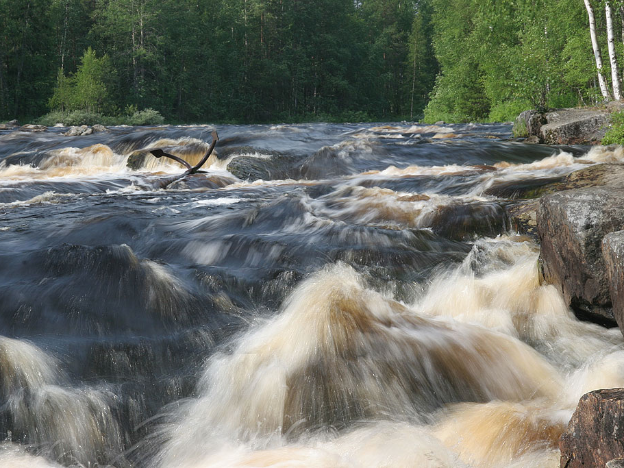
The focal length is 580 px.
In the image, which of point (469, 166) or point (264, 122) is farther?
point (264, 122)

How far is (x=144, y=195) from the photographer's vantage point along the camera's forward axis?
964 centimetres

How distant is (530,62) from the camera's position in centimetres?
1995

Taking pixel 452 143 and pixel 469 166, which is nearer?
pixel 469 166

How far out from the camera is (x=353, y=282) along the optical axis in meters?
4.64

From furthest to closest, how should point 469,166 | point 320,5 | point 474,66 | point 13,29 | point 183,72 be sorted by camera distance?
point 320,5
point 183,72
point 13,29
point 474,66
point 469,166

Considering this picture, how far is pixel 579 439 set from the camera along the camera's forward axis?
2.35 meters

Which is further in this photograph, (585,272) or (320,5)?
(320,5)

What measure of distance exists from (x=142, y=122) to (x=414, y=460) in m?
34.9

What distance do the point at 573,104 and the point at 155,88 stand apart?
3144cm

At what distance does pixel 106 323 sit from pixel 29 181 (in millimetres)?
7447

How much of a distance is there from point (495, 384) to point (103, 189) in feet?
28.1

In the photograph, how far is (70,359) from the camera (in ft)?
11.7

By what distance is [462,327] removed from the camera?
4.09m

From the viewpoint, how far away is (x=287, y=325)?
4.01 metres

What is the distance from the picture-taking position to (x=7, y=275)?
16.2ft

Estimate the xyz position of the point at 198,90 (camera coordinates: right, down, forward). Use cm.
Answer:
(-999, -1259, 5096)

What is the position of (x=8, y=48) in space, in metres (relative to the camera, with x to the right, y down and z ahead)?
(-21.60, -13.22, 41.63)

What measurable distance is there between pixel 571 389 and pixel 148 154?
1191 centimetres

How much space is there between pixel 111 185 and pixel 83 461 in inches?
336

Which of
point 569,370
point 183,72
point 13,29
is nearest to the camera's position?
point 569,370

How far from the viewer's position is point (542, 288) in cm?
460

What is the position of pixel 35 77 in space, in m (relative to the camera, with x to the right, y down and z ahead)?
(-20.57, -11.65, 43.54)
